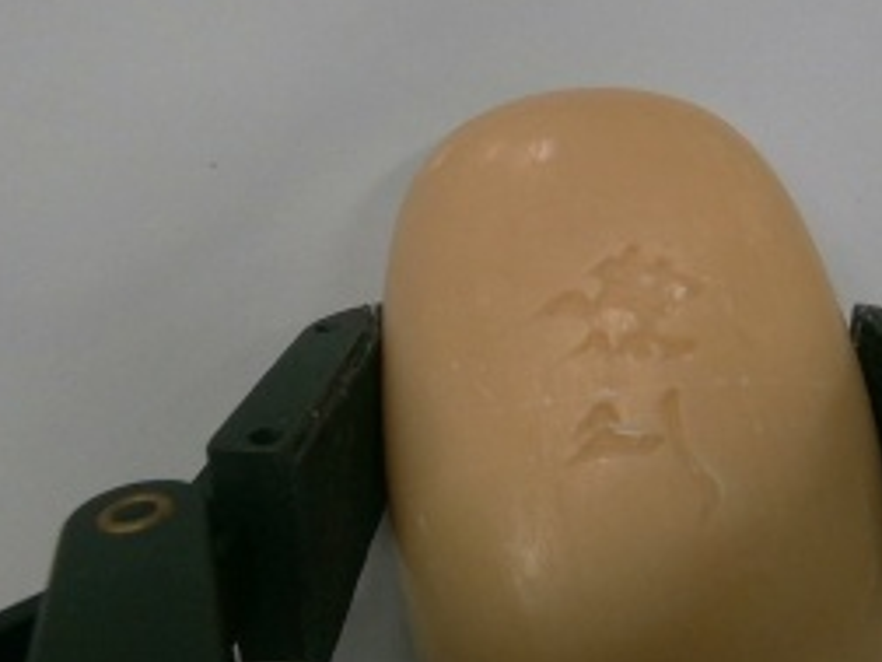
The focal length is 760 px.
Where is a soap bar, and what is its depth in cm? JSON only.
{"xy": [638, 499], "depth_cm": 7.1}
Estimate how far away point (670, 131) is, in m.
0.093
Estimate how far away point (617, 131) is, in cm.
9.2
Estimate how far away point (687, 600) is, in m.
0.069
